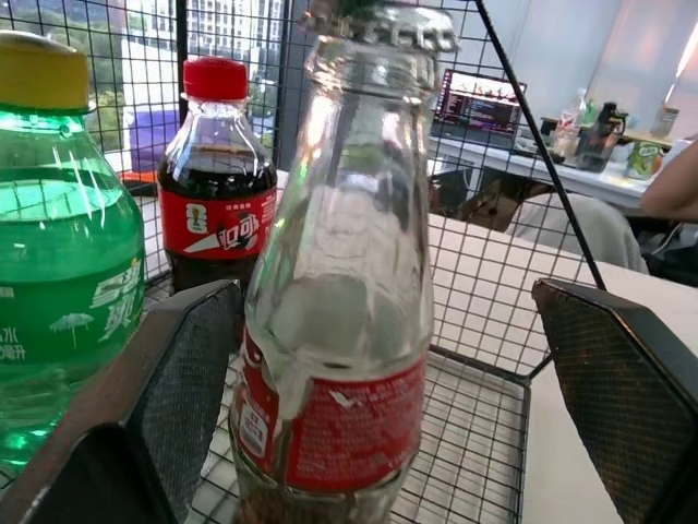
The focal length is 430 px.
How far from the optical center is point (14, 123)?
0.13 m

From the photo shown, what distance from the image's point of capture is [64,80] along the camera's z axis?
13.1 cm

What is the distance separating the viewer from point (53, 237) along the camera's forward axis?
0.429 feet

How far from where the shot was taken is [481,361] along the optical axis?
297 millimetres

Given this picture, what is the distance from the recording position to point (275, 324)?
3.78 inches

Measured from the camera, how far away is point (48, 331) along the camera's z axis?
0.13 meters

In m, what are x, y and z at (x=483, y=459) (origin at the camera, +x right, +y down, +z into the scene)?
(0.070, 0.106, 0.227)

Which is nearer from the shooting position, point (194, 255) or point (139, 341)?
point (139, 341)

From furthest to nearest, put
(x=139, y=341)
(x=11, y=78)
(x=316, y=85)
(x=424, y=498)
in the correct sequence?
(x=424, y=498)
(x=11, y=78)
(x=316, y=85)
(x=139, y=341)

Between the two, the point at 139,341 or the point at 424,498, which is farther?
the point at 424,498

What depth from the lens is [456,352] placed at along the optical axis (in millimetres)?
308

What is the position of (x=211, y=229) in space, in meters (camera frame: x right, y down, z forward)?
(-0.068, -0.015, 0.209)

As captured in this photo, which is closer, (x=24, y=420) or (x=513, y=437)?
(x=24, y=420)

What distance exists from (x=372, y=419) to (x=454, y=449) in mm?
152

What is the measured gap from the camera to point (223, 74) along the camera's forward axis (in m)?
0.20

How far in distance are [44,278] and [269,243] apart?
0.08 metres

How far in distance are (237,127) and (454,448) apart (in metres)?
0.20

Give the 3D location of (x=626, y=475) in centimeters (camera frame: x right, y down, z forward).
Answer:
(4.3, 3.4, 6.7)

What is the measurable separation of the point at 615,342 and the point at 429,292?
0.04m

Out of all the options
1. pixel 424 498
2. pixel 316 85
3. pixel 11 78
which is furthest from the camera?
pixel 424 498

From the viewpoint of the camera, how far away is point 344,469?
105mm

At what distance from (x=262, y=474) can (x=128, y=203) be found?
0.345ft

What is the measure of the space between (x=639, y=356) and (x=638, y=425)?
0.01 metres
